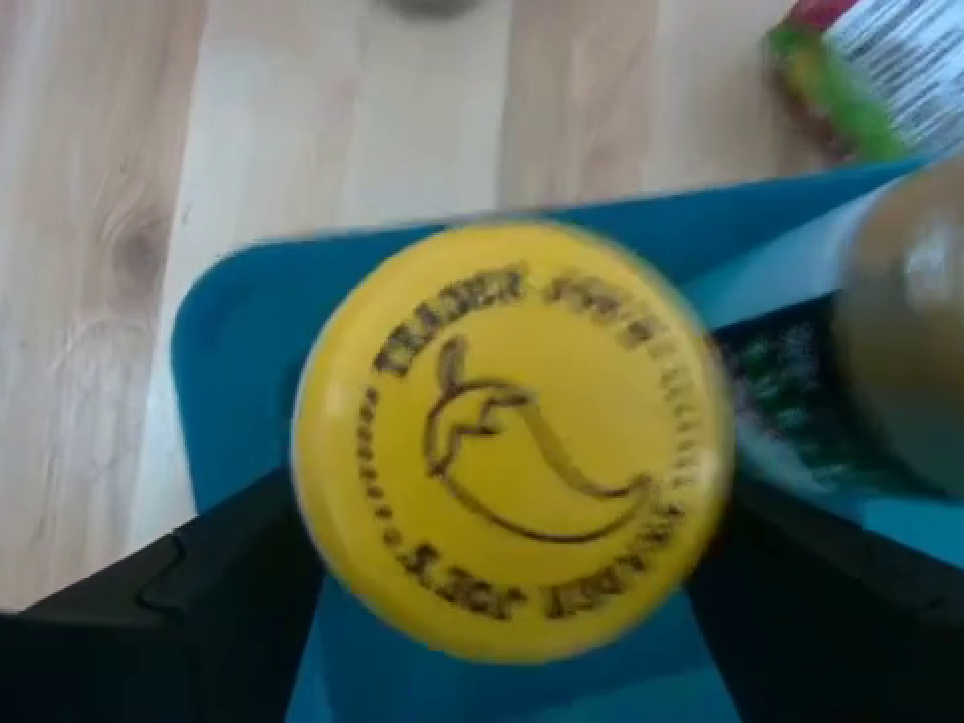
If a robot that mixes up left and right were told to grab the one on the right in this view, which of the yellow-lidded jar or the red ramen packet @ (x=906, y=73) would it grab?
Options: the yellow-lidded jar | the red ramen packet

the yellow-lidded jar

A bar sliding in from the left side of the image would reach which one last, the yellow-lidded jar or the red ramen packet @ (x=906, y=73)?
Options: the yellow-lidded jar | the red ramen packet

the red ramen packet

If the camera fired its flash, would the red ramen packet @ (x=906, y=73) catch less of that light than the yellow-lidded jar?
Options: yes | no

yes

Which wording, farther from or closer to, turns 'the red ramen packet @ (x=906, y=73) is ___ the lens than the yellow-lidded jar' into an incorrect statement?
Options: farther from | closer to

closer to

